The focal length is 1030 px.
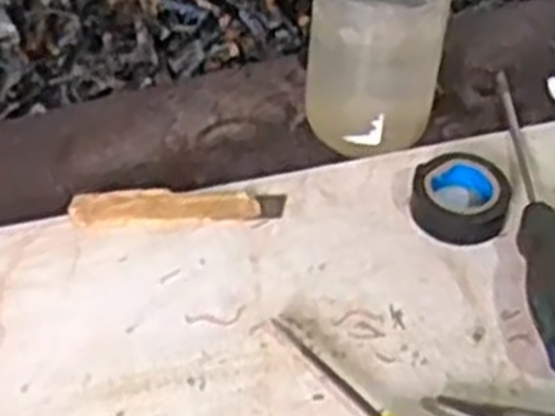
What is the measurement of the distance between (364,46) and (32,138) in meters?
0.19

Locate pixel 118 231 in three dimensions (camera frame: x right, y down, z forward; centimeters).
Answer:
(-7.9, 1.1, 51.9)

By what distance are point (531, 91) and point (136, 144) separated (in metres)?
0.25

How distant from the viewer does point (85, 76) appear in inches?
48.97

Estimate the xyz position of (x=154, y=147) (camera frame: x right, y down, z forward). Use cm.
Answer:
(-6.9, -3.4, 58.3)

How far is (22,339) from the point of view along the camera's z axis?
46.8 centimetres

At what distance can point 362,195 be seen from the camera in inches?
21.61

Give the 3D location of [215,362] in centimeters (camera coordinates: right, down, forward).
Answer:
(-2.7, 6.9, 46.7)

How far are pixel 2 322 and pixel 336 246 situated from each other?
0.16 m

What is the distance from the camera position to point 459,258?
20.47 inches

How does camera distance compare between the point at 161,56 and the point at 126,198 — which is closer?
the point at 126,198

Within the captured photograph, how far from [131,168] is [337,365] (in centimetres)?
17.5

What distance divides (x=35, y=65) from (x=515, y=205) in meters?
0.87

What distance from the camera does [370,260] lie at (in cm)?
51.7

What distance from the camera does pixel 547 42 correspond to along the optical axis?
66.8cm

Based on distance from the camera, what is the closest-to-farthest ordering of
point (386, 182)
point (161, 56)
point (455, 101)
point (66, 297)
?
point (66, 297) → point (386, 182) → point (455, 101) → point (161, 56)

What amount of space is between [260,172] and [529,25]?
0.23m

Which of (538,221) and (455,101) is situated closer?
(538,221)

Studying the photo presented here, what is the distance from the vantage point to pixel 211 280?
0.50m

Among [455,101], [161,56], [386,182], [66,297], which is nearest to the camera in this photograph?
[66,297]

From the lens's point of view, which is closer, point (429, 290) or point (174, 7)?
point (429, 290)

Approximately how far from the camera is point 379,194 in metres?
0.55

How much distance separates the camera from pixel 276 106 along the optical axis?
61.5 centimetres
